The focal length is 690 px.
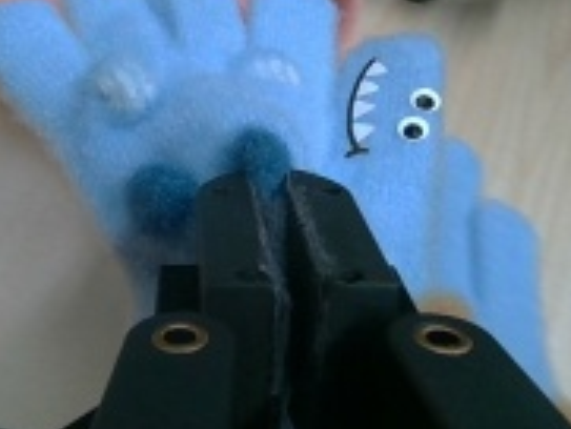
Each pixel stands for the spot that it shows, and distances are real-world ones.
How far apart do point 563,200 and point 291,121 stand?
0.478 ft

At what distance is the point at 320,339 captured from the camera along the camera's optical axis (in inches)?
3.17

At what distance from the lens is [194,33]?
13.8cm

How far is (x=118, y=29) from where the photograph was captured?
137 mm

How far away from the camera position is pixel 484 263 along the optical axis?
20.1 cm

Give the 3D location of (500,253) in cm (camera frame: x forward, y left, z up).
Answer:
(20.5, -6.1, -1.1)

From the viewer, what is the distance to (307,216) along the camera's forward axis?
94 mm

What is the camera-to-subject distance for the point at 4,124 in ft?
0.643

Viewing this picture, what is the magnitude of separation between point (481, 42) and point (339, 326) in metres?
0.215

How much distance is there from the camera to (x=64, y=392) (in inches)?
6.54

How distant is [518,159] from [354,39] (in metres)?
0.071

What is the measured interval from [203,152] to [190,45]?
0.028 m

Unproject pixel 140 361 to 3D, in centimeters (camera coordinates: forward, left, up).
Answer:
(6.6, 1.4, -1.4)

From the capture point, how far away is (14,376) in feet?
0.539

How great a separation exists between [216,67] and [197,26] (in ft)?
0.039

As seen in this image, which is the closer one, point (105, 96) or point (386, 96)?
point (105, 96)

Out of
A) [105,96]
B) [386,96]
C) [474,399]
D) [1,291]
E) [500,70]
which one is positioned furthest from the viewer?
[500,70]

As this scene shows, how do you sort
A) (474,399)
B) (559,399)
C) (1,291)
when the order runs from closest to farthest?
(474,399) → (1,291) → (559,399)

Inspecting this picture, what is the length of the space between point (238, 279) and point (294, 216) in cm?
1.8

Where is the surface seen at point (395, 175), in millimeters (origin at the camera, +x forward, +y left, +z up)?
(138, -21, 8)

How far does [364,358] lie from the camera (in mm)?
81

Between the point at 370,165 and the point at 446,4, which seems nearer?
the point at 370,165

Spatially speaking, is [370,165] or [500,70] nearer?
[370,165]
